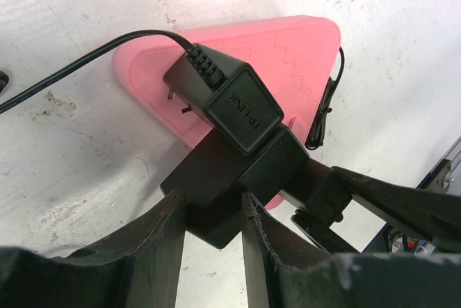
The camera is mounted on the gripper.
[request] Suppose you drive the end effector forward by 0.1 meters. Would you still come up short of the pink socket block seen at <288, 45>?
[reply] No
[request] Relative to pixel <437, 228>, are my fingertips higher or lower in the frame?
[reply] Higher
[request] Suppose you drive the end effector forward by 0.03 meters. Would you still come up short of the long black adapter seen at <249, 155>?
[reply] No
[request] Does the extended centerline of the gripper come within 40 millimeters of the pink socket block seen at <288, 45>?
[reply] No
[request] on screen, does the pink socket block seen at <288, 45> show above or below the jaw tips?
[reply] Above
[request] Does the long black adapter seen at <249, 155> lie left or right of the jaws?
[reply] right
